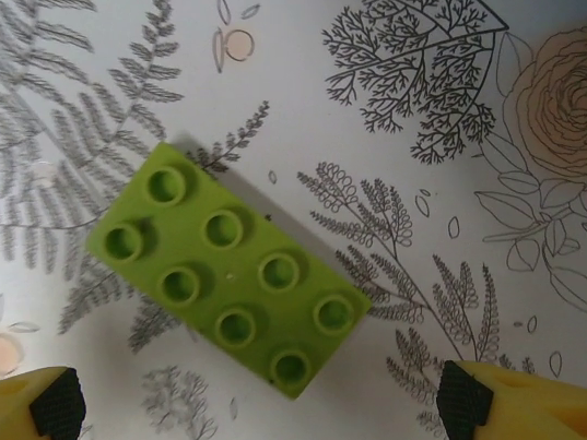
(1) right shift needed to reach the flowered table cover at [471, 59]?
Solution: yes
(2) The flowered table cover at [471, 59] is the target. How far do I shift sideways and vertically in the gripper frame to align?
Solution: It's 54 mm right and 64 mm up.
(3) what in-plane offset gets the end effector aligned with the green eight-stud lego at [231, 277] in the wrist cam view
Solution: Approximately 7 mm left and 18 mm up.
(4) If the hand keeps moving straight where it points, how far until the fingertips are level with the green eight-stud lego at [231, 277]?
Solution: Roughly 15 mm ahead of the tips.
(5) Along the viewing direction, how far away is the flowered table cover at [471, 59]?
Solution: It's roughly 107 mm from the lens.
